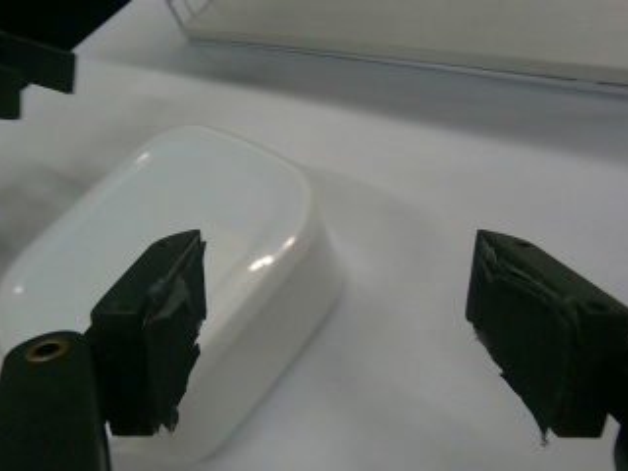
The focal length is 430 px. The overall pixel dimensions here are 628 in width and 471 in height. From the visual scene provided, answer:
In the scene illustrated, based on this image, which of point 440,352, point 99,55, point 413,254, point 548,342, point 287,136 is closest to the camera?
point 548,342

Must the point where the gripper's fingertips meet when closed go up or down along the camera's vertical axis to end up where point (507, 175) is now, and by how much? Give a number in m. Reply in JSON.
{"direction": "up", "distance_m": 0.036}

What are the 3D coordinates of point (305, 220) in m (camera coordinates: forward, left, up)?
(0.149, 0.003, 0.005)

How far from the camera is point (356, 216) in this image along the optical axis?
0.740 feet

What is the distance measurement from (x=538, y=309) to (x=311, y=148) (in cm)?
20.5

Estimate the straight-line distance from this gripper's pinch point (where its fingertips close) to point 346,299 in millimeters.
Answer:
92

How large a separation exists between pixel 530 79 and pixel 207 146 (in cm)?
18.0

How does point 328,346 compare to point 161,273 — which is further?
point 328,346

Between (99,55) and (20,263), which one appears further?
(99,55)

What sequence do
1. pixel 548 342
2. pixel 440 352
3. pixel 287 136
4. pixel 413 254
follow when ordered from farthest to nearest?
pixel 287 136, pixel 413 254, pixel 440 352, pixel 548 342

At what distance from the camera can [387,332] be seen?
186mm

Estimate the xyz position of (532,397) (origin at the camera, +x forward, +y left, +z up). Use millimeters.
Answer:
(79, -40, -30)

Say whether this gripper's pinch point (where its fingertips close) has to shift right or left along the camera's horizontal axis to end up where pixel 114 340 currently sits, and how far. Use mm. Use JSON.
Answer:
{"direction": "left", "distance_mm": 37}

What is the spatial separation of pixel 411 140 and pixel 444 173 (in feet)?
0.105

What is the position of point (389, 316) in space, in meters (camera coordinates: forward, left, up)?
(0.190, -0.033, -0.036)

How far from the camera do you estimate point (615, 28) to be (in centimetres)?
22.6

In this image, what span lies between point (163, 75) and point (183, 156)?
0.227 metres

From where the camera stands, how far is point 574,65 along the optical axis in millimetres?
221

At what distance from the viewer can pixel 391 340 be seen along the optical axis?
0.183 metres

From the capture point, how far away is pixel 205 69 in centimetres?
36.0

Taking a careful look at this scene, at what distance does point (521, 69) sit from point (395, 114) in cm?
7.1

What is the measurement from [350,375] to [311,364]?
1.8cm

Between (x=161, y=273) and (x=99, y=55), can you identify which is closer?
(x=161, y=273)

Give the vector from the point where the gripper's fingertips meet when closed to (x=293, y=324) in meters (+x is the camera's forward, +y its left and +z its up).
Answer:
(0.078, 0.015, -0.034)

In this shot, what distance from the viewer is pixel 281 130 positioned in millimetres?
283

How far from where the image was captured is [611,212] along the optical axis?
0.609 ft

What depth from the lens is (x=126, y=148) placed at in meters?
0.328
